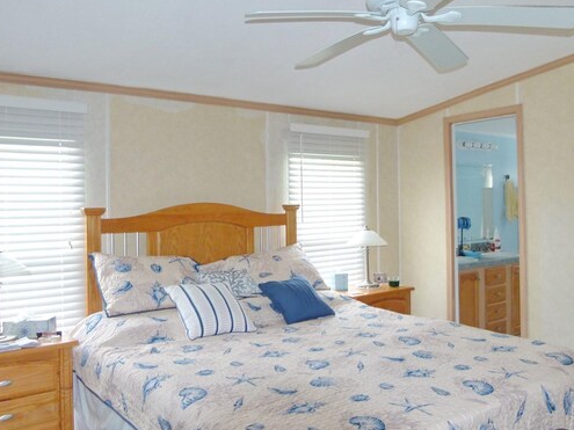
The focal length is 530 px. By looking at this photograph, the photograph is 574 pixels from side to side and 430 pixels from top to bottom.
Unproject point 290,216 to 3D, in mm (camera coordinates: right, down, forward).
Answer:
(30, 9, 4264)

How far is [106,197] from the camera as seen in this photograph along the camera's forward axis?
3554 millimetres

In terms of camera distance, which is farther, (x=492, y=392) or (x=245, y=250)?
(x=245, y=250)

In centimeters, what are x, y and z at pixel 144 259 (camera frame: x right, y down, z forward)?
(-89, 27, 337)

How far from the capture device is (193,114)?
393 cm

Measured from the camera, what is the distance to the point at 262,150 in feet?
14.1

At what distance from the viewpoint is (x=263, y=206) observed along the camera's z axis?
426cm

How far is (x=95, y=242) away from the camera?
3.41 m

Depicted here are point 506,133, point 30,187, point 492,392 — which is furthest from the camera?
point 506,133

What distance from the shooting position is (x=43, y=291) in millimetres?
3322

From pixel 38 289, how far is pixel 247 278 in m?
1.26

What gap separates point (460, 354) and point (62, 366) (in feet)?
6.59

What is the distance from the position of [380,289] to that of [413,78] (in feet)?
5.44

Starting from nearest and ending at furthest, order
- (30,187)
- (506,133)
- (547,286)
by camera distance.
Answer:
(30,187) → (547,286) → (506,133)

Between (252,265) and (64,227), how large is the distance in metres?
1.21

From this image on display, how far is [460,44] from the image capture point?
3.40 metres

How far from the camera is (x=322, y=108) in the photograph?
455cm

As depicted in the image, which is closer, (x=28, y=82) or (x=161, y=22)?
(x=161, y=22)

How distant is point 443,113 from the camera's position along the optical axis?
15.4ft

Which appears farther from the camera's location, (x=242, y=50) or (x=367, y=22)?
(x=242, y=50)

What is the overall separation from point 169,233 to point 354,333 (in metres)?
1.50

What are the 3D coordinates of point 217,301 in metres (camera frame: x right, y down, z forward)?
(-0.39, 0.49, 3.02)

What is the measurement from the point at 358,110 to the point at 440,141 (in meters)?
0.78
